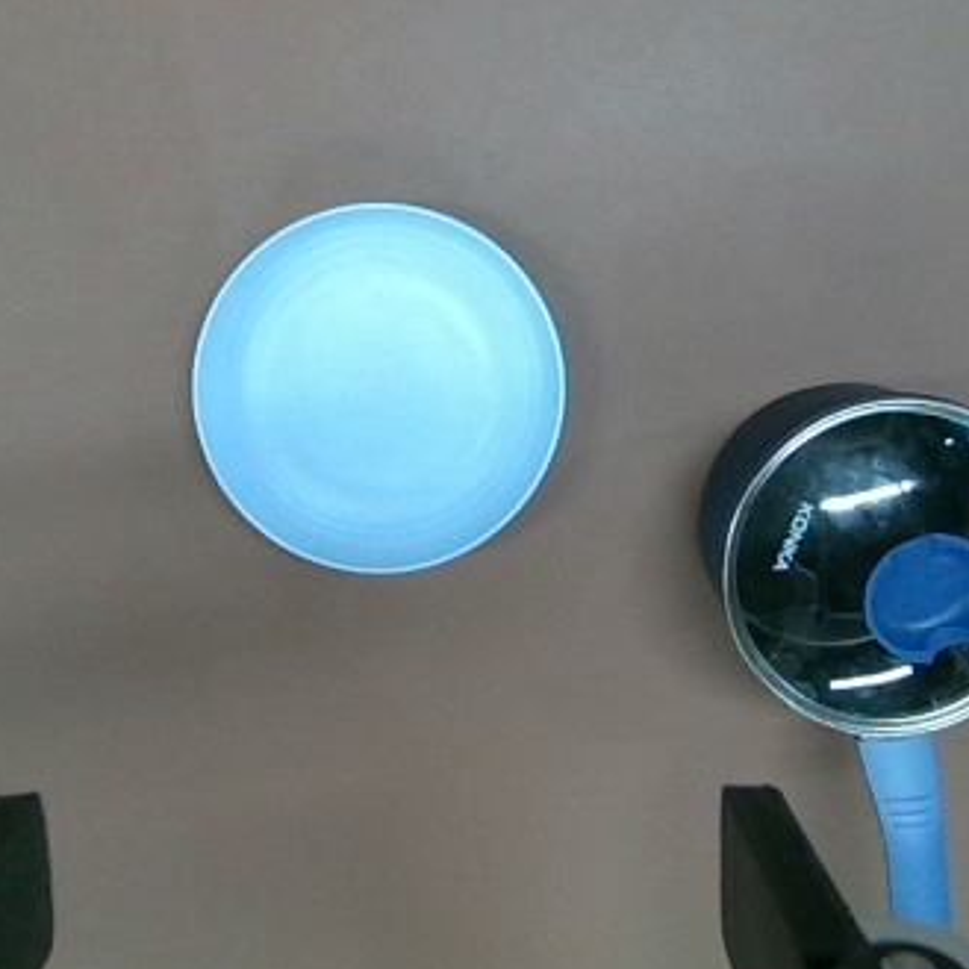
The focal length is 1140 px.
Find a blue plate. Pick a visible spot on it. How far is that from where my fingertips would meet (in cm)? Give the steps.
Where the fingertips would meet: at (386, 811), depth ≈ 16.4 cm
Blue plate: at (378, 387), depth ≈ 62.2 cm
Forward = object depth − fingertip depth = 62.2 − 16.4 = 45.8 cm
Right of the fingertips ≈ -3.4 cm
Down from the fingertips ≈ -6.5 cm
Total distance = √(forward² + right² + down²) = √(45.8² + (-3.4)² + (-6.5)²) = 46.4 cm
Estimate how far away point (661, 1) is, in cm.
60.4
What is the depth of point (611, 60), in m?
0.608
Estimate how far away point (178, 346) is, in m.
0.633
